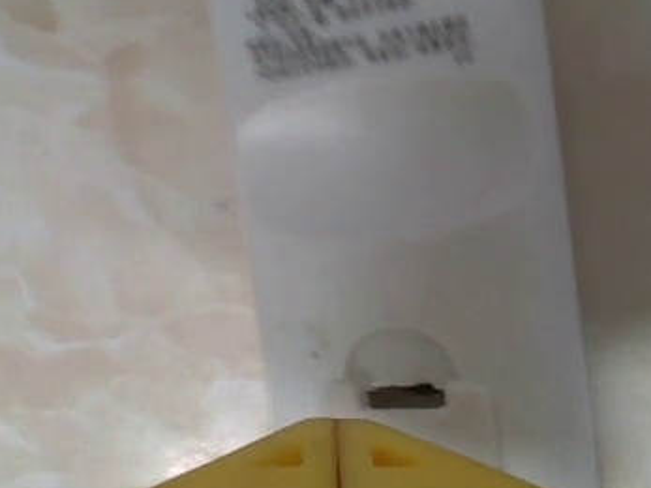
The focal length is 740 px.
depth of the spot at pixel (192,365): 0.14 metres
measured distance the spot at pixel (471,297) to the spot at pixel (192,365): 0.06 metres
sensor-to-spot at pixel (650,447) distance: 0.12 metres
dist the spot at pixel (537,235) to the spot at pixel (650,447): 0.04 metres
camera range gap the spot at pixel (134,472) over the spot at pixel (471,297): 0.05 metres
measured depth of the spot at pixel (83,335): 0.15 metres
